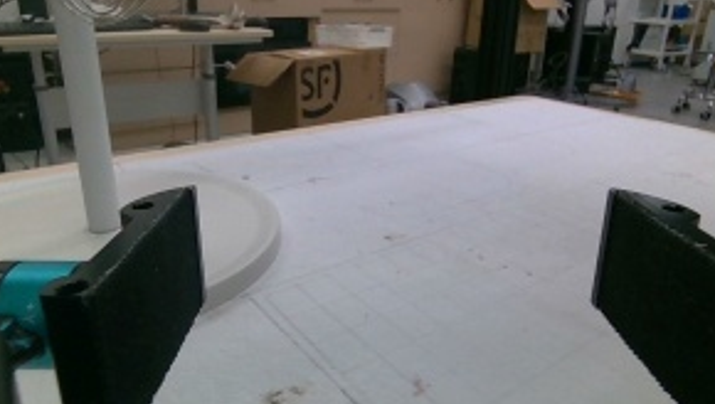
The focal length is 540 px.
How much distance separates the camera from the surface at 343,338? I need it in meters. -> 0.251 meters
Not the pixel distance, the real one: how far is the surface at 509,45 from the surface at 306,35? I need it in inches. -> 56.5 inches
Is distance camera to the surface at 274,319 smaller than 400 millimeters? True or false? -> true
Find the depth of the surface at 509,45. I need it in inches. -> 65.5 inches
